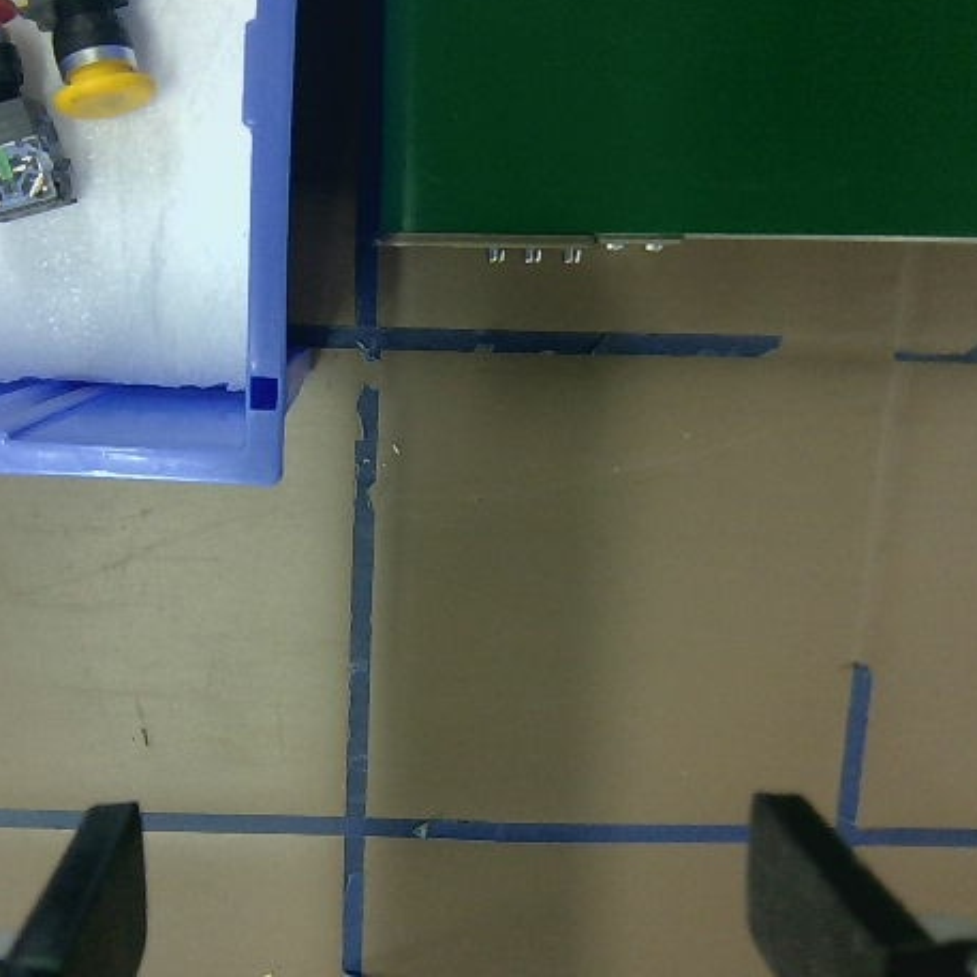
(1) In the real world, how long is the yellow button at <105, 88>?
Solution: Around 3.4 cm long.
